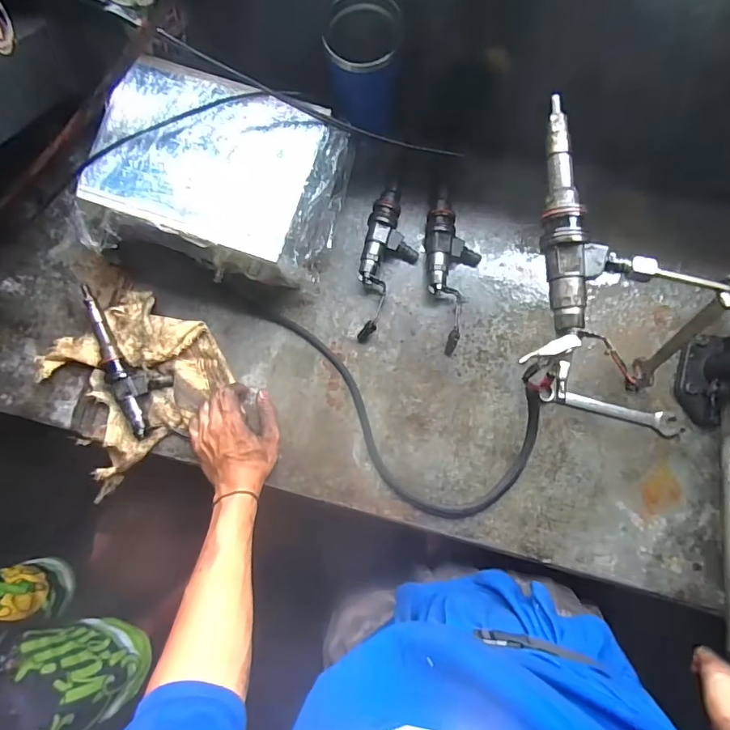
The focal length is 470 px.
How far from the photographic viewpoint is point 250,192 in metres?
0.529

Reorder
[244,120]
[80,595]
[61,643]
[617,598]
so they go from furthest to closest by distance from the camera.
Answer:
[80,595]
[617,598]
[61,643]
[244,120]

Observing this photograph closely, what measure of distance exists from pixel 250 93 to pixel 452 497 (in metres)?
0.540

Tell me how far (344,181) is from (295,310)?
0.183 m

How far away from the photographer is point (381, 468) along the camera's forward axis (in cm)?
60.1

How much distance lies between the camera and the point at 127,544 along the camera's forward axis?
5.484 feet

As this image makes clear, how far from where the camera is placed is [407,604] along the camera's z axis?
1.788 feet

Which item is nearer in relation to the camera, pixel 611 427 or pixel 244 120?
pixel 244 120

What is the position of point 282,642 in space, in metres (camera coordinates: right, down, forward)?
(-0.135, 0.456, 0.768)

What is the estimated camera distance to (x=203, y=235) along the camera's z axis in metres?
0.524

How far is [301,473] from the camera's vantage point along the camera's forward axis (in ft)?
1.998

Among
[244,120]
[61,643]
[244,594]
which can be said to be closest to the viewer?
[244,594]

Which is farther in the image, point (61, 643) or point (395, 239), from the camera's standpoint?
point (61, 643)

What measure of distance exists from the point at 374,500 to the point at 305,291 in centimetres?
28.4

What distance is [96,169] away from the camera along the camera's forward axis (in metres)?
0.524

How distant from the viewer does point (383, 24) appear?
48.9 centimetres

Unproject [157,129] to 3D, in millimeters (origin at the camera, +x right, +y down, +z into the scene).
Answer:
(-236, -268, 531)

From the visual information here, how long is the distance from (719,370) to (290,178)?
569 mm

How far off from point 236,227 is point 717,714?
0.656 meters

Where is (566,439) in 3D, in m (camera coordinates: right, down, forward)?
(0.257, 0.096, 0.597)

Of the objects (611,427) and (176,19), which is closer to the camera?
(176,19)

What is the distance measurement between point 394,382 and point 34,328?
490 mm

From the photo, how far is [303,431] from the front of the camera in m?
0.614
